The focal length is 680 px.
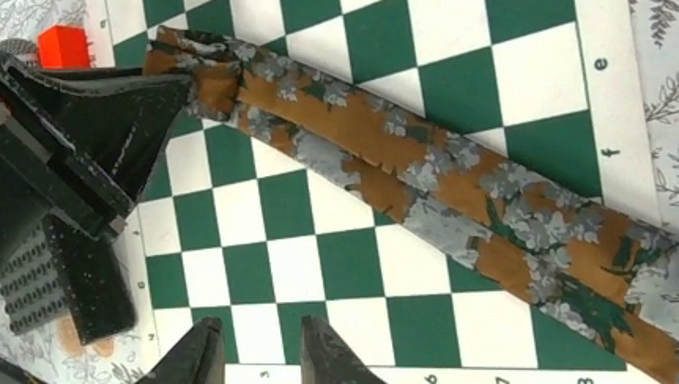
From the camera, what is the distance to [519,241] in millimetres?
303

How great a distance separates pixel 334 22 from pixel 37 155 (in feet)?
0.56

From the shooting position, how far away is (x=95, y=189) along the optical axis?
305 mm

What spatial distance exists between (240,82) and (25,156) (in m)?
0.14

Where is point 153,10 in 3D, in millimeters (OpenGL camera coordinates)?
(-122, 118, -441)

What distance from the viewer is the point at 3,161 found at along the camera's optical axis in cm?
27.3

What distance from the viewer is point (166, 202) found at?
0.45m

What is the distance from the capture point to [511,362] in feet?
1.06

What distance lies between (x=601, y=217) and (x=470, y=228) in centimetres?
5.5

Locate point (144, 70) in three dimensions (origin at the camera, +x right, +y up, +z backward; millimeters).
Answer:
(-105, 65, -360)

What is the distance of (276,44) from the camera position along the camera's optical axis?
38.8cm

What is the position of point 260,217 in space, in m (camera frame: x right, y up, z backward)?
(-0.048, -0.016, -0.401)

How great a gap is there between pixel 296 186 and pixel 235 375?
0.430 feet

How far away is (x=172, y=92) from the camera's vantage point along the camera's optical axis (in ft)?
1.15

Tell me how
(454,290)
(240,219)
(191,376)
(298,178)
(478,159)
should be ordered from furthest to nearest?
(240,219), (298,178), (454,290), (478,159), (191,376)

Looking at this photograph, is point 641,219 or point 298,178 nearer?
point 641,219

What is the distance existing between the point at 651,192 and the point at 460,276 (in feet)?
0.30

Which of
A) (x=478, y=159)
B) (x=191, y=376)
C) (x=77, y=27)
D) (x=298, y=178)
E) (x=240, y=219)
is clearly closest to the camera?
(x=191, y=376)

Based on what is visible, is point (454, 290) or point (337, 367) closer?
point (337, 367)

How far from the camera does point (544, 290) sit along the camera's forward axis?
298mm

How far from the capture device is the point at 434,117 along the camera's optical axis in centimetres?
33.8

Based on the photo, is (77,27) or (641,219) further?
(77,27)

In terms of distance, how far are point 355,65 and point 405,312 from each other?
0.13 meters
